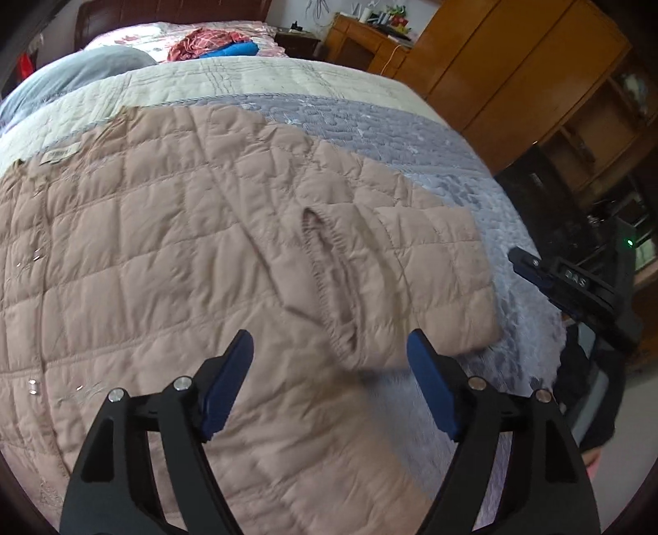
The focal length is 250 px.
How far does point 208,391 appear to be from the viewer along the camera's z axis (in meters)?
0.068

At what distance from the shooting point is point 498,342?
0.770 ft

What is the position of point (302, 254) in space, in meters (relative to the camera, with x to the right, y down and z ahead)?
(-0.020, -0.012, 0.171)

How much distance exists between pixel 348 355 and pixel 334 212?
10.4cm

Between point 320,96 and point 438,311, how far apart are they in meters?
0.342

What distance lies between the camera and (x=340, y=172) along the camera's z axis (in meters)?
0.247

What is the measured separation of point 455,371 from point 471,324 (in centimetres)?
16.1

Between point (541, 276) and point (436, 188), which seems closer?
point (541, 276)

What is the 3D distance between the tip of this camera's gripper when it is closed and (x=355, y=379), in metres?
0.048

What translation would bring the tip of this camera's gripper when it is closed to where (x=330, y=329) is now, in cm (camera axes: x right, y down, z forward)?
(0.0, 0.2, 2.9)

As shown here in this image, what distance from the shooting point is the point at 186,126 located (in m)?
0.206

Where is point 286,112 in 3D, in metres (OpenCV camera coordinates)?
(-0.056, -0.200, 0.267)

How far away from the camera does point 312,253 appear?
17.2cm

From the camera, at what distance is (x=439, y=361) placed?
0.278 feet

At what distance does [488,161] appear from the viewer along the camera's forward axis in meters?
1.160

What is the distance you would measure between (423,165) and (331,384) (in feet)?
1.009

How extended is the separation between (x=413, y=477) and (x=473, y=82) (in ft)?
5.630

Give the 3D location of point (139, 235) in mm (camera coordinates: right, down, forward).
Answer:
(-135, -26, 139)

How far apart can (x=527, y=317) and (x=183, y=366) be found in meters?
0.403

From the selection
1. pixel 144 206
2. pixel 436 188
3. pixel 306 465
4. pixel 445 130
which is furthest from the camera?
pixel 445 130

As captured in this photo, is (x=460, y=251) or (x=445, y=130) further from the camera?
(x=445, y=130)

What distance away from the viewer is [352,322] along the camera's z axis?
163mm

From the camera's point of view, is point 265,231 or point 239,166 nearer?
point 265,231

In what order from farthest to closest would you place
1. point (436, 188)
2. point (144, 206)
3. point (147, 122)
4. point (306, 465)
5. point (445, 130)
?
1. point (445, 130)
2. point (436, 188)
3. point (147, 122)
4. point (144, 206)
5. point (306, 465)

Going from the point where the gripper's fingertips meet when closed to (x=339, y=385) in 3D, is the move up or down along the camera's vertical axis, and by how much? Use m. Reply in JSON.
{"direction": "down", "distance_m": 0.037}

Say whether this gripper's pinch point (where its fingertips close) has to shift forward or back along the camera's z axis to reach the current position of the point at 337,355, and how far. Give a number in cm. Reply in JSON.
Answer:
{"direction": "forward", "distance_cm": 2.5}

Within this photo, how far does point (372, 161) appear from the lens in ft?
0.899
